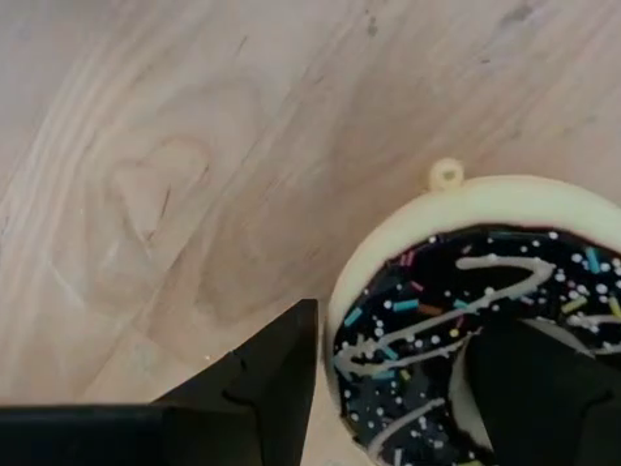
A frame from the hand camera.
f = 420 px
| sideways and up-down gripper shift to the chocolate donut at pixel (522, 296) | 2.4 centimeters to the right, 1.7 centimeters up |
